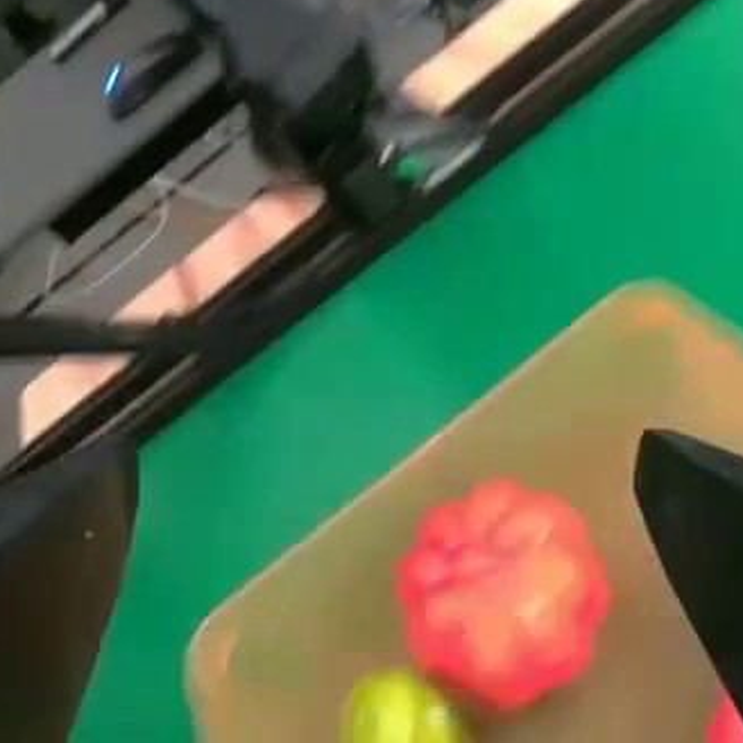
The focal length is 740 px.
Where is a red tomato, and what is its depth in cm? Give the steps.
Location: (504, 585)
Opposite edges: (406, 643), (596, 548)
Apparent size = sqrt((596 - 406)^2 + (643 - 548)^2) = 212 px
Real size: about 8.2 cm
Distance from the camera = focal length * real size / apparent size = 740 * 8.2 / 212 = 28.6 cm
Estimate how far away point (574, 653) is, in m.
0.263
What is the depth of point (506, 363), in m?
0.410
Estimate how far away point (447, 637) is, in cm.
27.1
